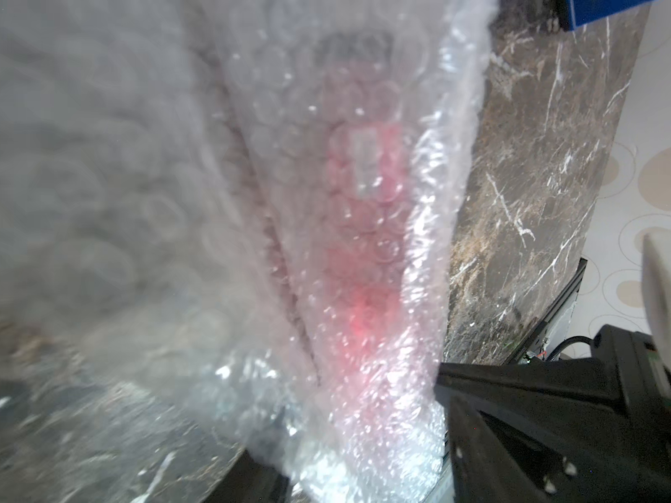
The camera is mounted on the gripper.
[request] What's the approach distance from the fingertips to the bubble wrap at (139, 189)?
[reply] around 27 millimetres
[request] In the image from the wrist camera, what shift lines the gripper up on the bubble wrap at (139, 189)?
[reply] left by 75 millimetres, up by 64 millimetres
